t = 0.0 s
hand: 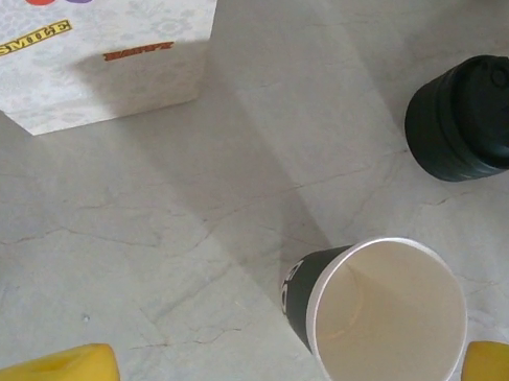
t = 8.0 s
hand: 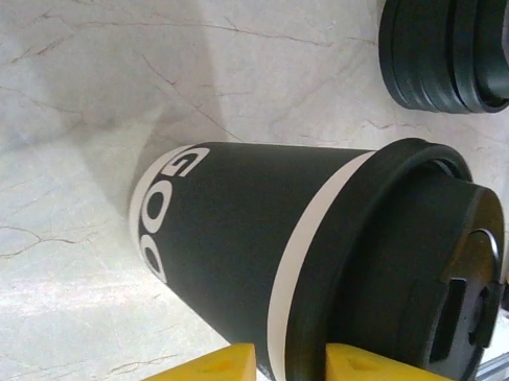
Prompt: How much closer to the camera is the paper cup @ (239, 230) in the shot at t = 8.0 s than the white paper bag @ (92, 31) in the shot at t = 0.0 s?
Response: 2.4 inches

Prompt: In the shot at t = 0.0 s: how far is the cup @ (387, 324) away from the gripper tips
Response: 7.8 inches

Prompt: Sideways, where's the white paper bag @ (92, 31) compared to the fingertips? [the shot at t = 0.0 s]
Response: 3.2 inches left

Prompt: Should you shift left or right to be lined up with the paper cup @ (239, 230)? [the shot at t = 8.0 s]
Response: left

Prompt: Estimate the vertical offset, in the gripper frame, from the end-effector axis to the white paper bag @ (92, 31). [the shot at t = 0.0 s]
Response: 2.5 inches up

